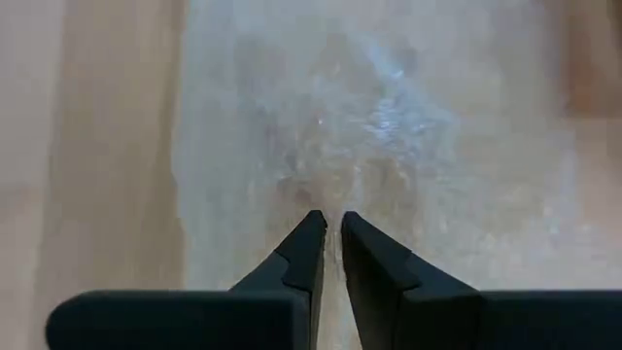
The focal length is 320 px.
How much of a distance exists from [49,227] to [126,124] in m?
0.056

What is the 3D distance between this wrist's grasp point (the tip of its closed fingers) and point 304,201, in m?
0.050

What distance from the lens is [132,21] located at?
151mm

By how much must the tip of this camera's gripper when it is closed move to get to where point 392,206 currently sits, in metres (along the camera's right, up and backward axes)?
(0.031, 0.003, -0.050)

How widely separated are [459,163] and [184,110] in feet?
0.471

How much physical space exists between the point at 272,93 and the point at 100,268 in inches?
4.49

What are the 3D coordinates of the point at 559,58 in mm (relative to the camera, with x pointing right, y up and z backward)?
(140, 66, -175)

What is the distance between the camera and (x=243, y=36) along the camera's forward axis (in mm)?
163

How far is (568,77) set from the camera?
174 mm

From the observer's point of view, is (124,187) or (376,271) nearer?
(376,271)

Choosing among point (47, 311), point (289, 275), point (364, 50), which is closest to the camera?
point (289, 275)

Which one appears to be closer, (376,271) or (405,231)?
(376,271)

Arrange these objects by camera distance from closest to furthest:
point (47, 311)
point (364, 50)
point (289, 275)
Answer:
point (289, 275) < point (47, 311) < point (364, 50)

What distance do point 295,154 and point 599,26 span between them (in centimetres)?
18.6

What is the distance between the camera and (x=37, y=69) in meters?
0.144

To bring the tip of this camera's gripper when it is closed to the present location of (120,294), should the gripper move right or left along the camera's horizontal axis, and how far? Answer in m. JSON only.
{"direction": "left", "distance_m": 0.032}

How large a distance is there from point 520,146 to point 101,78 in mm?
217

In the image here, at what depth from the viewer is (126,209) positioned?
0.478 feet

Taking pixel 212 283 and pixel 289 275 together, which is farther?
pixel 212 283

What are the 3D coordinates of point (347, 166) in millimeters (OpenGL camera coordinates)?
(19, 5, -161)

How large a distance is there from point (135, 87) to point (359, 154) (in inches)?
4.55

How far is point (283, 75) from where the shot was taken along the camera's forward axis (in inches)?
6.42

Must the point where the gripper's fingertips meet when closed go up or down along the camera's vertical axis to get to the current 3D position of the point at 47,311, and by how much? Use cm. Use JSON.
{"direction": "down", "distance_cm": 3.8}

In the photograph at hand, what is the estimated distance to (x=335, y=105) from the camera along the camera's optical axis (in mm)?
164

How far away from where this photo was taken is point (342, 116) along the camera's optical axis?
16.3cm

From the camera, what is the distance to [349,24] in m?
0.167

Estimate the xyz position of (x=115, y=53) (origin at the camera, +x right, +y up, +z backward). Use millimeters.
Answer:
(-95, 59, -151)
